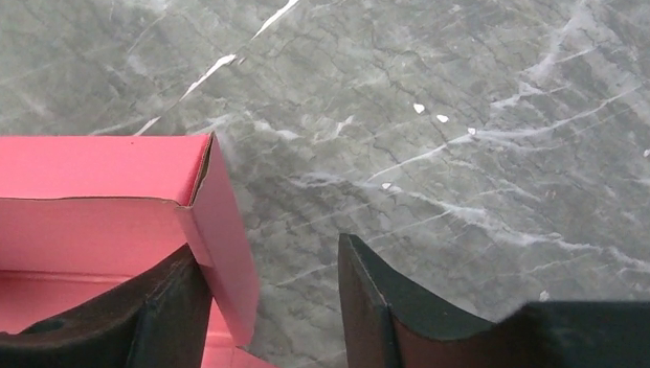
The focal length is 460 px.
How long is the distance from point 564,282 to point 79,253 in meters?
0.188

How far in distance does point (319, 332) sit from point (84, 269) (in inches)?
3.68

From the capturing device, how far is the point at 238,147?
18.7 cm

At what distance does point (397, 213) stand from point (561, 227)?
0.069 m

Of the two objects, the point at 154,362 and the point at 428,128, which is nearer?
the point at 154,362

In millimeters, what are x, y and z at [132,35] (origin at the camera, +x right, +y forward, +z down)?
(-82, 187, -63)

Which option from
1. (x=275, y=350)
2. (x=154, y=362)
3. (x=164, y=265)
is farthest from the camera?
(x=275, y=350)

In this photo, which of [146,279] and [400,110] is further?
[400,110]

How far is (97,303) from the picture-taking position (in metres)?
0.086

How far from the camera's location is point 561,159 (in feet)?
0.643

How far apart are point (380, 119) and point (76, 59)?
13.1 cm

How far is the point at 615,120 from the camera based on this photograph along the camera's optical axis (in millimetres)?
199

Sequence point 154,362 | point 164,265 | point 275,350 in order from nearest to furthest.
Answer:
point 154,362
point 164,265
point 275,350

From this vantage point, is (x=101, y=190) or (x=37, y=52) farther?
(x=37, y=52)

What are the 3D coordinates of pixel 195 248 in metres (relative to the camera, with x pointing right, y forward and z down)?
(-0.033, 0.111, 0.016)

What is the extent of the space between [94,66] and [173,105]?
38 mm

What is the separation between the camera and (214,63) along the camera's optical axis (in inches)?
7.43

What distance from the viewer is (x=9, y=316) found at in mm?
153

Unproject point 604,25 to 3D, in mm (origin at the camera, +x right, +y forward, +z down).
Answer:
(119, 201, -68)

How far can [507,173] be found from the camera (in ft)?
0.637

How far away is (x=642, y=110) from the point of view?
0.200 metres

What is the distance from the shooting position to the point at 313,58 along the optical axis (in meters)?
0.192

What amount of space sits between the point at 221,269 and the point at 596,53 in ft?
0.594
